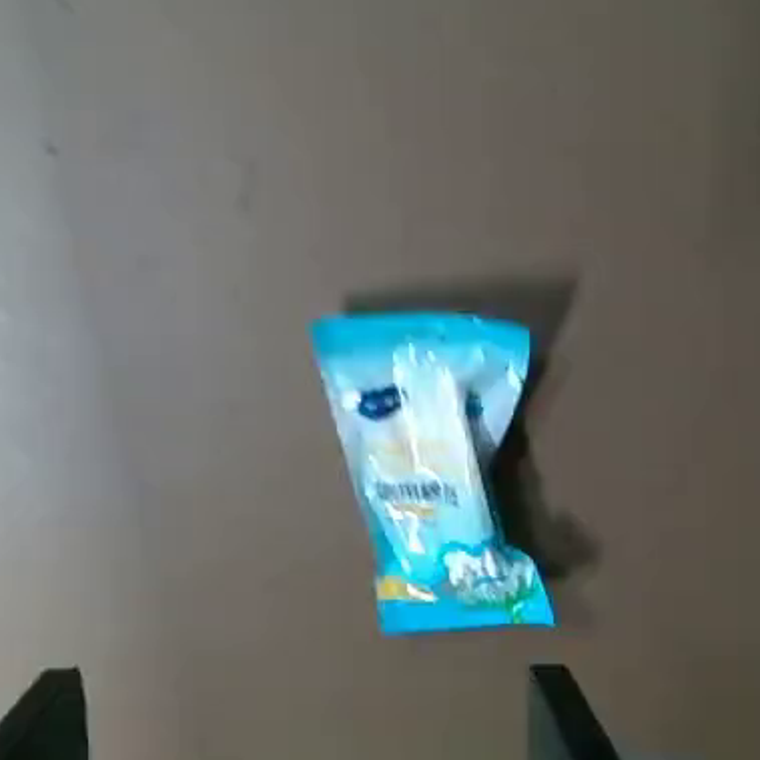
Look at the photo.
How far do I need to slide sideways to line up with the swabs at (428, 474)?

Something like 4.1 centimetres to the right.

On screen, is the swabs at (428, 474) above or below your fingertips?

The swabs at (428, 474) appears above the fingertips in the shot.

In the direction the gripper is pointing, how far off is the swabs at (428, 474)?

About 20.2 centimetres along the axis.

